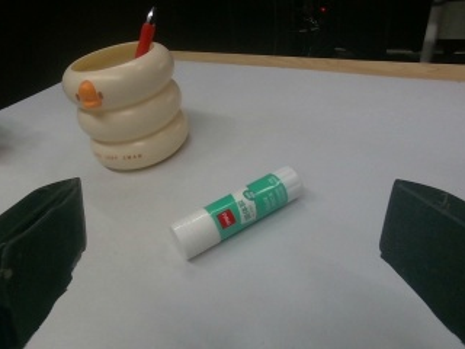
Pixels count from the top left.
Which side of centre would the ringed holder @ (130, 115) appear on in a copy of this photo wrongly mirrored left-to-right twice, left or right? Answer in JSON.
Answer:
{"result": "left"}
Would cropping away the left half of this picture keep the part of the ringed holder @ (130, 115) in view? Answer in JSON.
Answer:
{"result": "no"}
